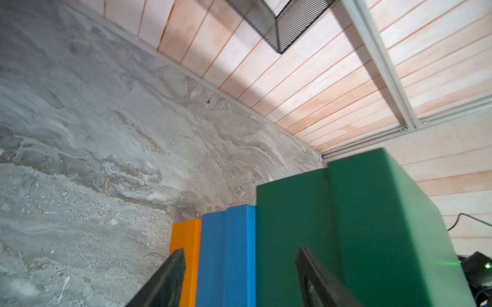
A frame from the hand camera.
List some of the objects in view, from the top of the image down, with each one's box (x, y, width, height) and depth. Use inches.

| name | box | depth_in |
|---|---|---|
| green box | [257, 149, 218, 158] | 4.5 |
| orange box | [170, 220, 32, 87] | 11.4 |

